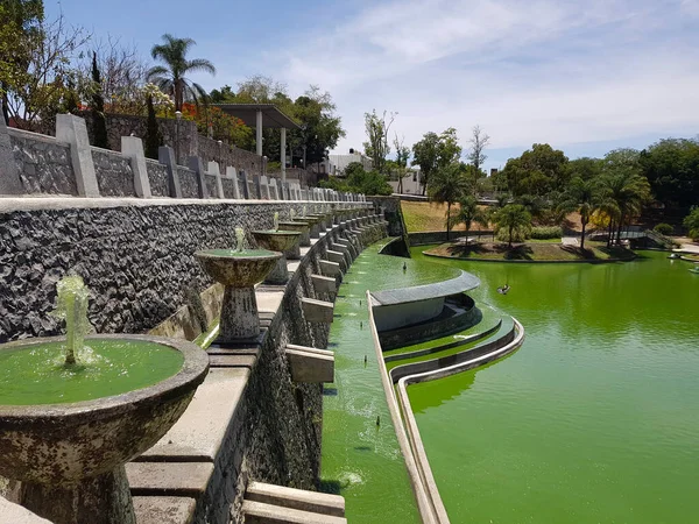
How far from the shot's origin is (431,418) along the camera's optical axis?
13562 millimetres

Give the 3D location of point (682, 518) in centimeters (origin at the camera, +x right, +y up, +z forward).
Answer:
(689, -532, 970)

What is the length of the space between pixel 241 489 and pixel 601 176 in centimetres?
5614

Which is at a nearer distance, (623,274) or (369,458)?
(369,458)

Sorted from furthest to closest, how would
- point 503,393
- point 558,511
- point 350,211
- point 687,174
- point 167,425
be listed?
point 687,174, point 350,211, point 503,393, point 558,511, point 167,425

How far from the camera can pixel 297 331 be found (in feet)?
31.8

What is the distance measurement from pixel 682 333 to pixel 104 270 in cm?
2641

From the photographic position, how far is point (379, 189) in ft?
183

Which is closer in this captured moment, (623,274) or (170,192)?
(170,192)

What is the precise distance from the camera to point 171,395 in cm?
211

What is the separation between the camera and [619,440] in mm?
12648

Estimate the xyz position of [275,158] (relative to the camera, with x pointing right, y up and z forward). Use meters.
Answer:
(-8.74, 12.19, 55.34)

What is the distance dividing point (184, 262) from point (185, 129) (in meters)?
17.0

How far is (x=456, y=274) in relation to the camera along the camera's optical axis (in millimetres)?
22703

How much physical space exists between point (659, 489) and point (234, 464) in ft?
35.7

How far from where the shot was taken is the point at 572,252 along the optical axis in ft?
149

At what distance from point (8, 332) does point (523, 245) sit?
46458 mm

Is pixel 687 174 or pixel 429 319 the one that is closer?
pixel 429 319

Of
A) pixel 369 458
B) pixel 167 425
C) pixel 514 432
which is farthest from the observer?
pixel 514 432

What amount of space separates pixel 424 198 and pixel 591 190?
811 inches

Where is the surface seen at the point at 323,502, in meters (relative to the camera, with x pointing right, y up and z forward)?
(-0.25, -2.30, 4.47)

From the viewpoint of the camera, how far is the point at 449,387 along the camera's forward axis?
15555 millimetres

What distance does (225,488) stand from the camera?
3.70 metres
